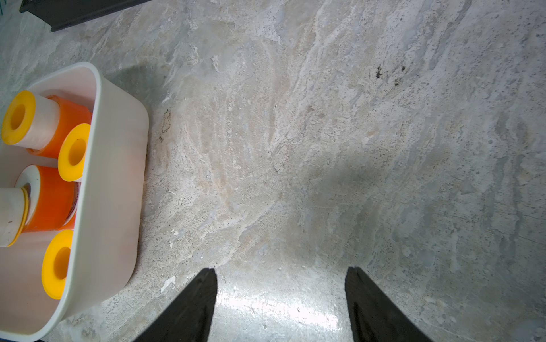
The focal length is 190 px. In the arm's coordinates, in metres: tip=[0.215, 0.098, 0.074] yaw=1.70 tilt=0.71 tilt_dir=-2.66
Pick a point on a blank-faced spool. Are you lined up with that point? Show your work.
Blank-faced spool: pixel (50, 191)
Where the gripper would land if lowered straight down: (301, 250)
Gap right in the image ≈ -0.262 m
Gap up in the image ≈ 0.046 m
Image right, in the arm's axes = (cos(yaw), sin(yaw)) = (cos(1.70), sin(1.70)) = (-0.129, 0.992)
Image up, in the arm's axes = (-sin(yaw), cos(yaw)) = (-0.992, -0.129)
Move = gap right × image right + gap up × image up = -0.262 × (-0.129, 0.992) + 0.046 × (-0.992, -0.129) = (-0.012, -0.266) m
Goal = tip + move = (0.215, 0.098) + (-0.012, -0.266) = (0.203, -0.168) m
Length of the move = √((-0.012)² + (-0.266)²) = 0.266 m
Lined up (within 0.02 m)? 0.266 ≥ 0.02, so no
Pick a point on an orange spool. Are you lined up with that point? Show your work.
Orange spool: pixel (74, 114)
Where the gripper would land if lowered straight down: (301, 250)
Gap right in the image ≈ -0.255 m
Gap up in the image ≈ 0.129 m
Image right, in the arm's axes = (cos(yaw), sin(yaw)) = (cos(1.70), sin(1.70)) = (-0.129, 0.992)
Image up, in the arm's axes = (-sin(yaw), cos(yaw)) = (-0.992, -0.129)
Move = gap right × image right + gap up × image up = -0.255 × (-0.129, 0.992) + 0.129 × (-0.992, -0.129) = (-0.095, -0.270) m
Goal = tip + move = (0.215, 0.098) + (-0.095, -0.270) = (0.120, -0.172) m
Length of the move = √((-0.095)² + (-0.270)²) = 0.286 m
Lined up (within 0.02 m)? 0.286 ≥ 0.02, so no
